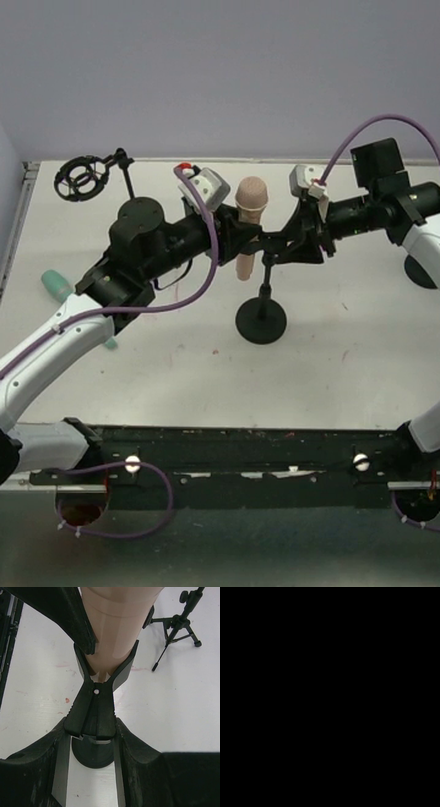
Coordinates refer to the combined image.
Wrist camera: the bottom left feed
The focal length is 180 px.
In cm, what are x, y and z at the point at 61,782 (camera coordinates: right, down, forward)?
(-2.7, 4.7, 9.7)

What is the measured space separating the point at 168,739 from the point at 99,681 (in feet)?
1.108

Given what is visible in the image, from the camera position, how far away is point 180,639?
1.579 ft

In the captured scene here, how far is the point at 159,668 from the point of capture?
481 mm

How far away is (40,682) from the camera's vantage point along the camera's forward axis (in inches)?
17.41

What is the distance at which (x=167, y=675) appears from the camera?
1.560 feet

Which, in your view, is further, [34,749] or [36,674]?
[36,674]

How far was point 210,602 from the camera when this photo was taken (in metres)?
0.571

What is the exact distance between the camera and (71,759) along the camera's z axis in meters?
0.390

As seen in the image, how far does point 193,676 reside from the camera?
18.95 inches

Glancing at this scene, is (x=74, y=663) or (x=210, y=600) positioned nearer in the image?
(x=74, y=663)

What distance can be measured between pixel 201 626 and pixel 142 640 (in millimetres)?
186

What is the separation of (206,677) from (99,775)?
367 mm

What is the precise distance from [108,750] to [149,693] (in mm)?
172

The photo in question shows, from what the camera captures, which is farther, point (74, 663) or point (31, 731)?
point (74, 663)

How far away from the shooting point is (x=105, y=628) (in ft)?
0.286

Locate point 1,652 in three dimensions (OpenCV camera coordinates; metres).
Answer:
(-0.291, -0.121, 0.462)
